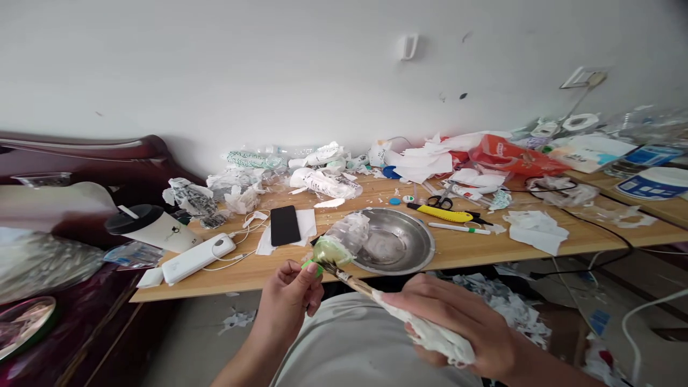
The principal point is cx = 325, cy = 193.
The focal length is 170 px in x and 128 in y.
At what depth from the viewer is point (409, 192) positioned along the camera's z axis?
1.792 feet

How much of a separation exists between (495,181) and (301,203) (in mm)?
588

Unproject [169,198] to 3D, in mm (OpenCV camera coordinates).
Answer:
(-368, 15, 401)

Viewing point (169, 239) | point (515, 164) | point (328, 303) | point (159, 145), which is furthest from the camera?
point (159, 145)

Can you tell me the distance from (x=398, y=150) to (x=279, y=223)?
1.970ft

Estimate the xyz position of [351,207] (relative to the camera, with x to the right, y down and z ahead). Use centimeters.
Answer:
(7.8, 5.7, 52.3)

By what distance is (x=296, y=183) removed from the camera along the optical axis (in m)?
0.494

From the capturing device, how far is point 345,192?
377mm

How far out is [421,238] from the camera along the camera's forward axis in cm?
36.8

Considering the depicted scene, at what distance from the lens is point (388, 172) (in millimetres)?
637

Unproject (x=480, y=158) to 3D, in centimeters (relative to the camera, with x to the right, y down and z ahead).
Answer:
(49.8, -14.7, 55.0)

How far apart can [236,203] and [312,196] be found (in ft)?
0.766

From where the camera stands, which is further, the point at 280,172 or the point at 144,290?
the point at 280,172

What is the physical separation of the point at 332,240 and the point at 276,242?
240 mm

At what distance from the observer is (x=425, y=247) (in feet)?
1.123

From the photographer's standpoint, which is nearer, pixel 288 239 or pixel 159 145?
pixel 288 239

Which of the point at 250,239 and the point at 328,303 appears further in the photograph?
the point at 250,239

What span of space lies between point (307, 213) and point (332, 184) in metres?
0.187

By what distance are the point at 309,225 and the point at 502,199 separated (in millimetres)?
541

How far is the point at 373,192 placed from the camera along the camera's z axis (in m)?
0.564

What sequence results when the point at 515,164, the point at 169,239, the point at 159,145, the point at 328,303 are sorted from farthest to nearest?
the point at 159,145 → the point at 515,164 → the point at 169,239 → the point at 328,303

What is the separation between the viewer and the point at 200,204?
1.389ft

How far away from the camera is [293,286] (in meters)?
0.221
